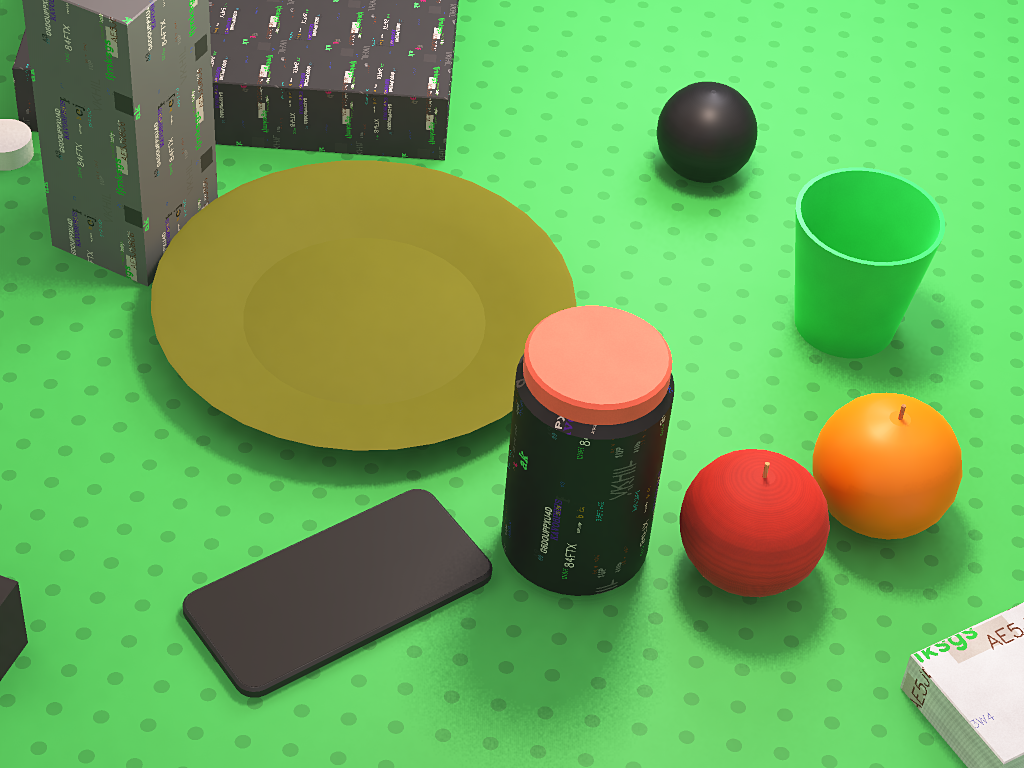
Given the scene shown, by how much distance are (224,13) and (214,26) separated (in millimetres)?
16

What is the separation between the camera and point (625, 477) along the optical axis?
1.081 m

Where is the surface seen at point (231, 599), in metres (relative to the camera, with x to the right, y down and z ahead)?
(-0.150, 0.115, 1.123)

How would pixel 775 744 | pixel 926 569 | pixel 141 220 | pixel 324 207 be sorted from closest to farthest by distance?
1. pixel 775 744
2. pixel 926 569
3. pixel 141 220
4. pixel 324 207

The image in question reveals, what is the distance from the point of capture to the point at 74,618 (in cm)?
111.8

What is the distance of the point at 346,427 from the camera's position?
3.969 feet

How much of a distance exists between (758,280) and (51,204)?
44.6 cm

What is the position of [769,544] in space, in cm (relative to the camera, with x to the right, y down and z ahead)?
(13.6, 8.5, 110.7)

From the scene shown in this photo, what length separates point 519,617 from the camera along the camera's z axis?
1.138m

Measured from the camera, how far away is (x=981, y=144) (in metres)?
1.456

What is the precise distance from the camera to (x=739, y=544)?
43.67 inches

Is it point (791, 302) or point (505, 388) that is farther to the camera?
point (791, 302)

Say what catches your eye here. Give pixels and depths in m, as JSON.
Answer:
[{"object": "plate", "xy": [357, 303], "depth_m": 1.298}, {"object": "cup", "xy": [867, 229], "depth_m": 1.309}]

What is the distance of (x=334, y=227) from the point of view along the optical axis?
4.403ft

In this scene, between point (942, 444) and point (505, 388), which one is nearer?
point (942, 444)

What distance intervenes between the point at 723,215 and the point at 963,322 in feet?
0.567

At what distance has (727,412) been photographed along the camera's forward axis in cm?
125.7

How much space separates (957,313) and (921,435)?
0.674 ft
